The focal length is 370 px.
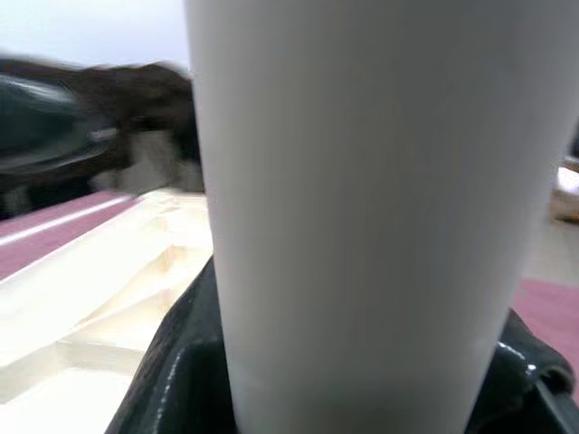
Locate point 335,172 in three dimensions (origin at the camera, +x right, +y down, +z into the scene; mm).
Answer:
(6, -5, 45)

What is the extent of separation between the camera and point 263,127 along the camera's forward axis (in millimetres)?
46

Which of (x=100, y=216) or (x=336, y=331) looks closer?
(x=336, y=331)

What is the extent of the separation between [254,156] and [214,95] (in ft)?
0.033

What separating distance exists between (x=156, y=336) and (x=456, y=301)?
49 mm

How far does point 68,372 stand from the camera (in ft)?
0.880

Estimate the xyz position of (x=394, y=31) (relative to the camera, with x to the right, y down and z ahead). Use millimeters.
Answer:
(12, -19, 39)

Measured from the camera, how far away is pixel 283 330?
0.182ft

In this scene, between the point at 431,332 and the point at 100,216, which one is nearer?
the point at 431,332

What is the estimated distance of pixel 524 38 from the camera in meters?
0.040

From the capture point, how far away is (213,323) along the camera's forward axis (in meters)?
0.062

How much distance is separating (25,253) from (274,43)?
1.975 feet

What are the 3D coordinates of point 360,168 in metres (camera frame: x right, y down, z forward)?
(0.009, -0.005, 0.044)

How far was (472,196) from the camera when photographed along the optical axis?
0.149 ft

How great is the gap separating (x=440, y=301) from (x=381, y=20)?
3.7 cm

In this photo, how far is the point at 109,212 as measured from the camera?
0.682 metres

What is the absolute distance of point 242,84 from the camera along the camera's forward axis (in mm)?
46

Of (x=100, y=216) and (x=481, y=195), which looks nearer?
(x=481, y=195)

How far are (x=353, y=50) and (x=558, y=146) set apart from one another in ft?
0.103

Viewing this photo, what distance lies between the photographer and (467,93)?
0.041 m
